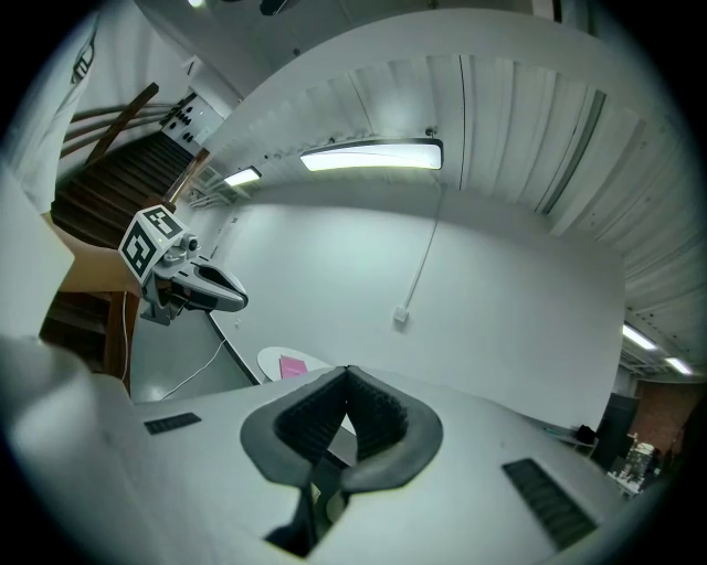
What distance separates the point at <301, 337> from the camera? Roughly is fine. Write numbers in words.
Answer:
five feet
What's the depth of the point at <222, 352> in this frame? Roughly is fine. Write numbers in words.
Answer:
five feet
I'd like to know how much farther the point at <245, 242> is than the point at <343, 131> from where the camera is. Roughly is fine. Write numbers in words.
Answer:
four feet
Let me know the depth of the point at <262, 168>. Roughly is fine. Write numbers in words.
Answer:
seven feet
